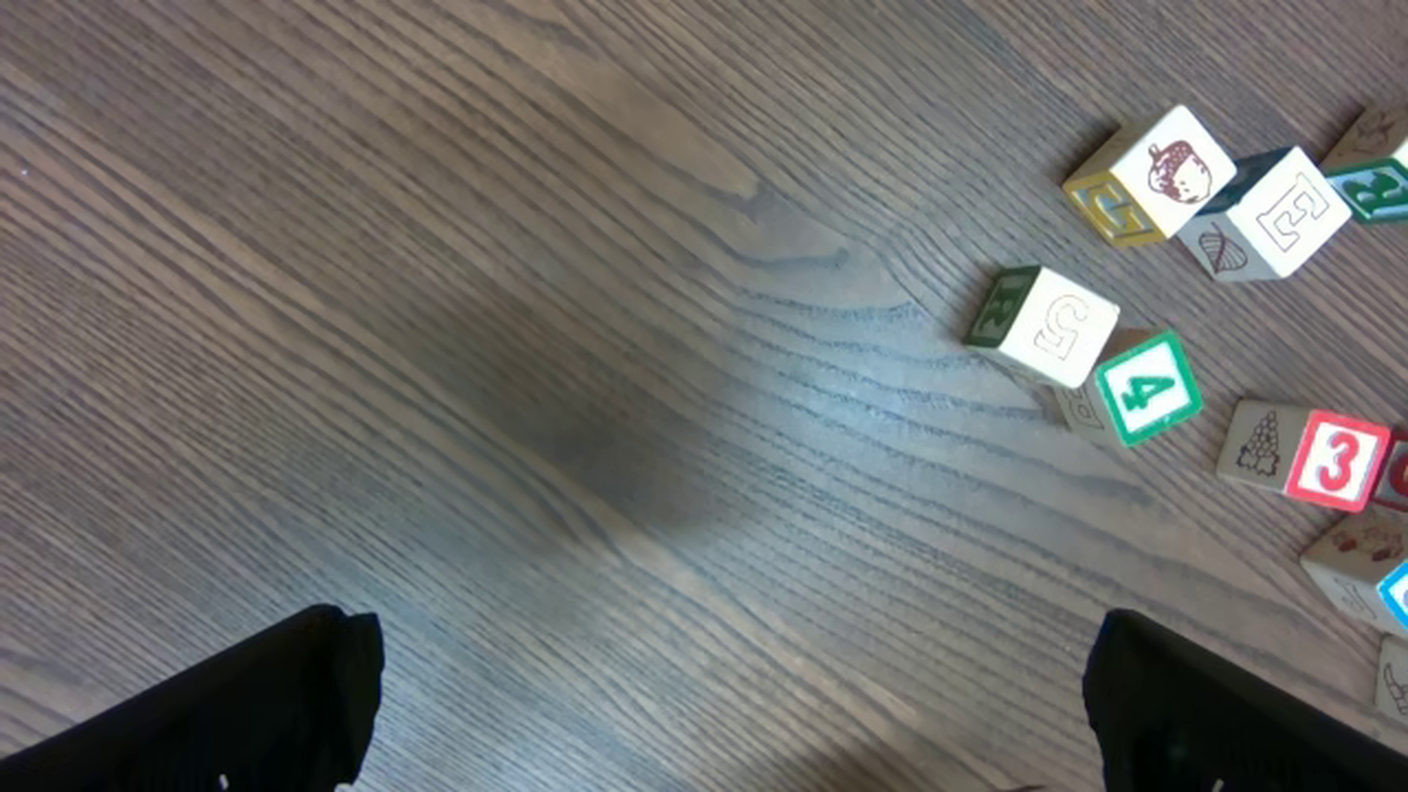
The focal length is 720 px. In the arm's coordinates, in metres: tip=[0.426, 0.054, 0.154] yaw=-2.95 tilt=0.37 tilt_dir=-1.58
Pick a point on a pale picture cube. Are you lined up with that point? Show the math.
Pale picture cube: pixel (1043, 326)
Where the gripper would land: (668, 452)
Offset right in the image ≈ 0.117 m
Offset up in the image ≈ 0.047 m
Image right, in the arm's axes = (cos(yaw), sin(yaw)) = (cos(-2.95), sin(-2.95)) = (-0.982, -0.190)
Image up, in the arm's axes = (-sin(yaw), cos(yaw)) = (0.190, -0.982)
Move = offset right · image right + offset up · image up = 0.117 · (-0.982, -0.190) + 0.047 · (0.190, -0.982) = (-0.106, -0.068) m
Goal = tip + move = (0.426, 0.054) + (-0.106, -0.068) = (0.320, -0.014) m
Distance to move = √((-0.106)² + (-0.068)²) = 0.126 m
Lined up (within 0.02 m)? 0.126 ≥ 0.02, so no
